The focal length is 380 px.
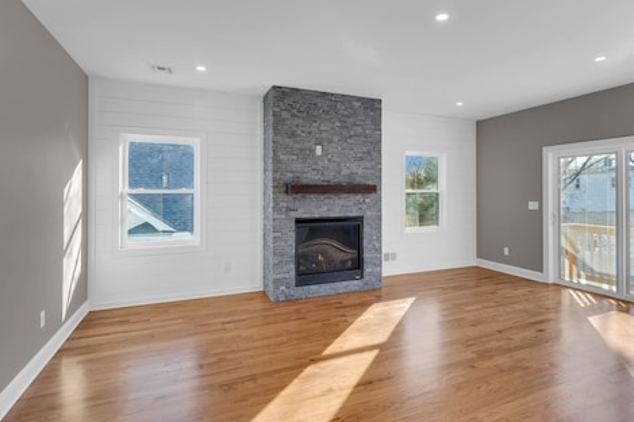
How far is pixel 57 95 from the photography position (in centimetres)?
343

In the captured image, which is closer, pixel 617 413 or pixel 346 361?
pixel 617 413

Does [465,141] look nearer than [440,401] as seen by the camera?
No

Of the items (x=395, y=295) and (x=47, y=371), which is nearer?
(x=47, y=371)

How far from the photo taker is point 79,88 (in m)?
4.07

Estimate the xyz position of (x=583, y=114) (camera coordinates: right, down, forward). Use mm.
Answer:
(3574, -1297, 4729)

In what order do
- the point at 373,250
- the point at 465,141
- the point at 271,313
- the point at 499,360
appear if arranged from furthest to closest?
the point at 465,141
the point at 373,250
the point at 271,313
the point at 499,360

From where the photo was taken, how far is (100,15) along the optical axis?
114 inches

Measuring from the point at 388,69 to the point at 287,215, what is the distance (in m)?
2.10

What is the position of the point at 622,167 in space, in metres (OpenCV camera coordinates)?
(3.79, -0.55, 4.38)

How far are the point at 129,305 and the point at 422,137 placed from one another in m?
4.78

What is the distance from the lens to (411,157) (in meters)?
6.14

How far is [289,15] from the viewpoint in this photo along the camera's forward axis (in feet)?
8.99

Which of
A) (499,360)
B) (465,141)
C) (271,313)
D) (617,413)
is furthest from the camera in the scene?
(465,141)

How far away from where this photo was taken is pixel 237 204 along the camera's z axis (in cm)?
506

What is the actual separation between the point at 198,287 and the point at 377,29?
3.72 meters

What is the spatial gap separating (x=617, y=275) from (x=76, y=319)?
6.19 meters

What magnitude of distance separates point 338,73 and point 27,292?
131 inches

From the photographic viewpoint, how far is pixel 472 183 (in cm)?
658

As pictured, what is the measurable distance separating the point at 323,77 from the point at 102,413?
3.53 meters

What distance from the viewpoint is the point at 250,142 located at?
506 centimetres

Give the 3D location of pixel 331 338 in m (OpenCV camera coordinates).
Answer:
(0.15, 1.15, 3.54)

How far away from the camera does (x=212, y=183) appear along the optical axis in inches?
194
